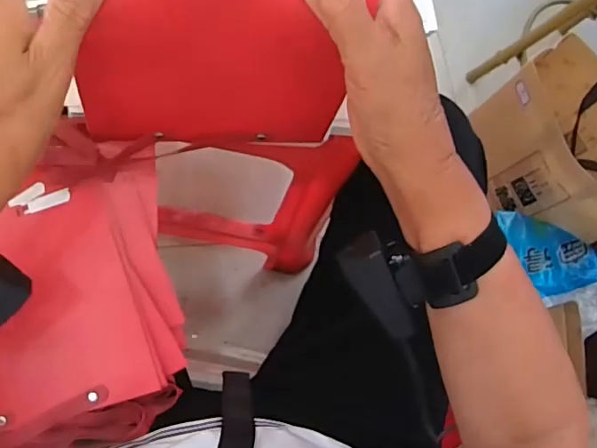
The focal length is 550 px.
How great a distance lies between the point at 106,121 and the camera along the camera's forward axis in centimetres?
36.4

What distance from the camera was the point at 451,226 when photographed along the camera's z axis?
0.302 meters

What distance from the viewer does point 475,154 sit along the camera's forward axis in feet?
1.831

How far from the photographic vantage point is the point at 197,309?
34.31 inches

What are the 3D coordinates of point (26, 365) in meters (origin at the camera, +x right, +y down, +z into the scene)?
(-0.193, 0.108, 0.355)

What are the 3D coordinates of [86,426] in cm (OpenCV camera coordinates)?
(-14.8, 15.4, 36.6)

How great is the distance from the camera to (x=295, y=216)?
671 millimetres

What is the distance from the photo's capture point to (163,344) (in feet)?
1.287

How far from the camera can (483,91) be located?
1047 millimetres

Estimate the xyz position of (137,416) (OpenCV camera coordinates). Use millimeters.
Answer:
(-114, 148, 385)

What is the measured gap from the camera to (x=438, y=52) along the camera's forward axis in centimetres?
103.8

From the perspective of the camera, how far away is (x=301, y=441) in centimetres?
35.9
